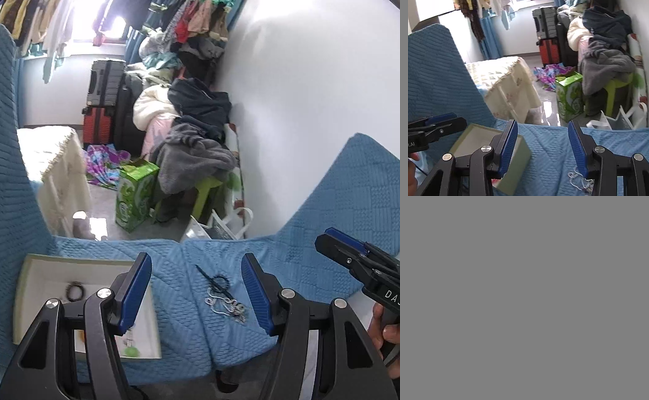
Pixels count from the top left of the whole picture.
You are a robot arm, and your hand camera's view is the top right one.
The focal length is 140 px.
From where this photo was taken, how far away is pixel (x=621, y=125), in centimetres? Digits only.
61.3
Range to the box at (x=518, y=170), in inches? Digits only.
14.5
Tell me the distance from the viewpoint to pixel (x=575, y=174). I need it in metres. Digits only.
0.346
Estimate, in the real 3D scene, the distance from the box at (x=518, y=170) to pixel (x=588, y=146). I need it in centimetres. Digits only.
35.1
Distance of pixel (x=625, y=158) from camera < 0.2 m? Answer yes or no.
yes
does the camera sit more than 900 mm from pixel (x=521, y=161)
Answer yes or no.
no
